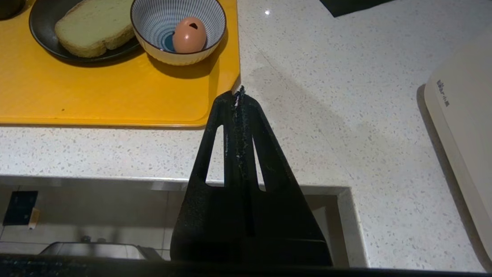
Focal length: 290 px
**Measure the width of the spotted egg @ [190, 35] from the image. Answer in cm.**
roughly 4.2 cm

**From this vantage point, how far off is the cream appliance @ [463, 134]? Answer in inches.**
roughly 11.8 in

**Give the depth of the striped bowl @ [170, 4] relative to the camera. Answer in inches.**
roughly 14.8 in

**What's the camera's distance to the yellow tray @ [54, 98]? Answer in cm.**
roughly 36.7 cm

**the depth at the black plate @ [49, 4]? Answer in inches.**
roughly 17.1 in

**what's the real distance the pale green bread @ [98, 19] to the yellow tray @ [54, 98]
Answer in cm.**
roughly 12.3 cm

